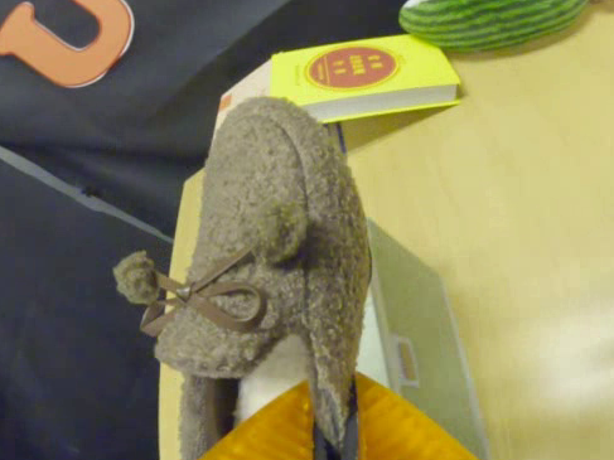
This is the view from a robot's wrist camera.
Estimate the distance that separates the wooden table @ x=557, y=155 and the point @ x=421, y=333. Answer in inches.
11.5 in
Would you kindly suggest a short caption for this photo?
Fuzzy slipper held above a table
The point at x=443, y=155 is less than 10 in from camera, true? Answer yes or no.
no
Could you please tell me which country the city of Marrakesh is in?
Marrakesh is in Morocco.
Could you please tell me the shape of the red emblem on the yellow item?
Oval
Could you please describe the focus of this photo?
Slightly soft and blurry
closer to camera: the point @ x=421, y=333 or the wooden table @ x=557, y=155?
the point @ x=421, y=333
